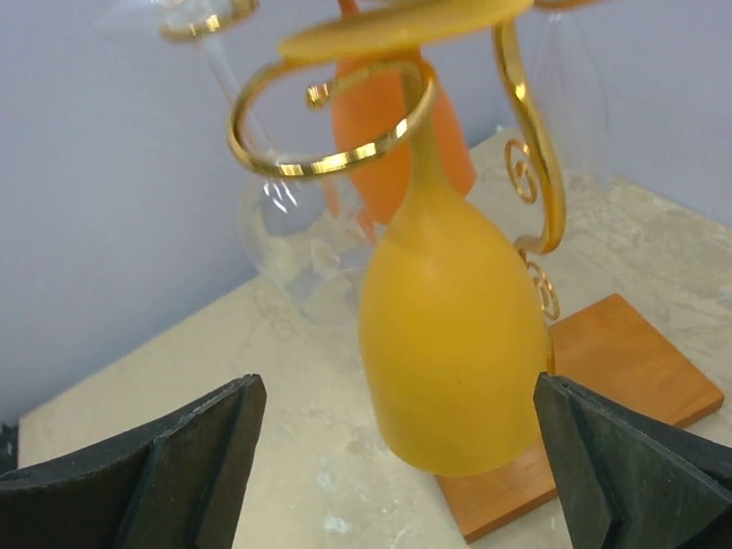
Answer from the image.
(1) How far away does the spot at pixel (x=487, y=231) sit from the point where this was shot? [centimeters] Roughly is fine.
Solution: 20 cm
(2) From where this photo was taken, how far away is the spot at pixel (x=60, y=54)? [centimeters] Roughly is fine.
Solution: 45 cm
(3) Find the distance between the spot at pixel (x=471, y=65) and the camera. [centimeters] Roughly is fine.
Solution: 65 cm
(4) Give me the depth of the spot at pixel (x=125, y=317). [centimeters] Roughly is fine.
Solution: 61 cm
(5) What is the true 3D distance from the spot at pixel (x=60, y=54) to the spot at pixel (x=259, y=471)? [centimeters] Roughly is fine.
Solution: 40 cm
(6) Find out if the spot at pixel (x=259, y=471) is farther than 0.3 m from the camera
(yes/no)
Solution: Yes
